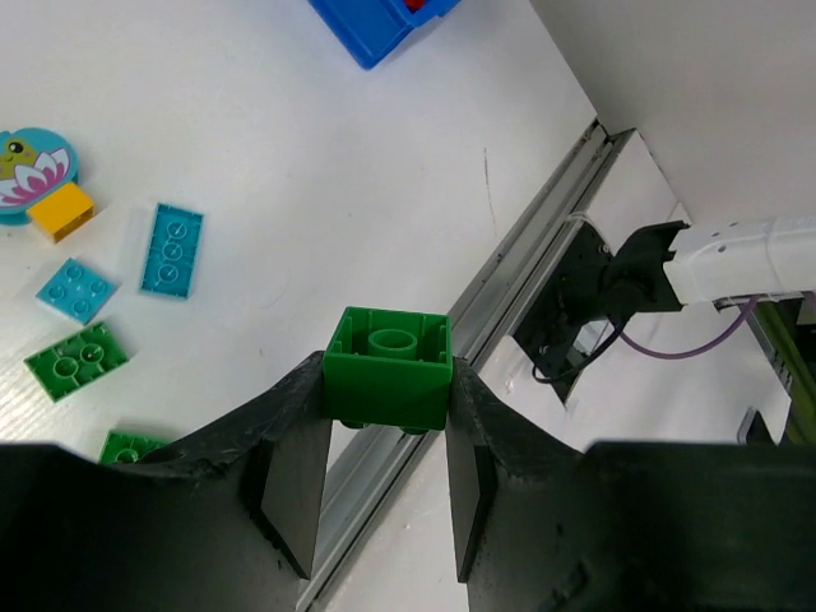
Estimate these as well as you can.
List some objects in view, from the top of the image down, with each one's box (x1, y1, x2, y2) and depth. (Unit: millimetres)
- round blue flower toy: [0, 127, 78, 224], 302 mm
- yellow toy brick: [28, 182, 93, 242], 308 mm
- blue toy brick: [142, 204, 203, 298], 357 mm
- blue toy brick: [37, 259, 116, 325], 318 mm

